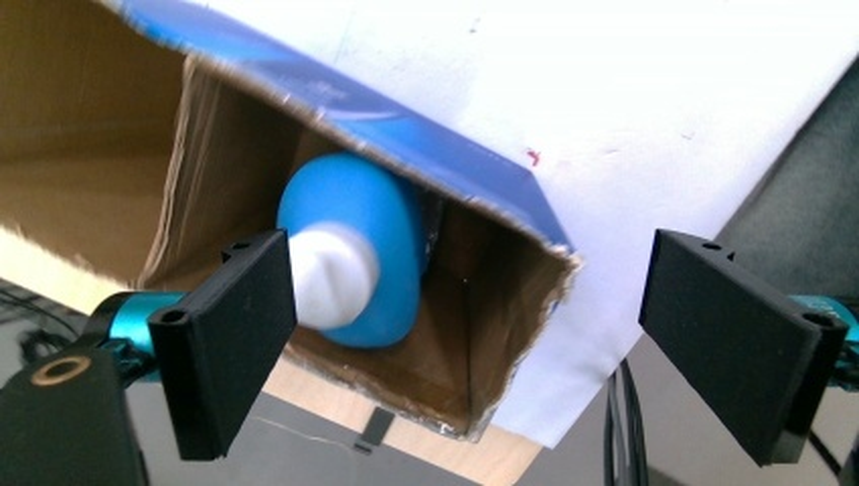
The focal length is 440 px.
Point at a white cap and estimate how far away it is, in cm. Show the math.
Pixel: (333, 254)
Endpoints: (334, 223), (334, 327)
Size in the image = 327 - 223 = 104 px
True size ≈ 3.3 cm
Distance = focal length × true size / size in the image = 440 × 3.3 / 104 = 14.0 cm
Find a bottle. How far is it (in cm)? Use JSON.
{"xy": [349, 207], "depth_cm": 15.0}
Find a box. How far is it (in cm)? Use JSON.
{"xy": [165, 122], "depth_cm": 31.4}
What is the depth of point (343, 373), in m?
0.189
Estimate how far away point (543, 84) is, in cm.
29.2
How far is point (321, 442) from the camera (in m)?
1.322
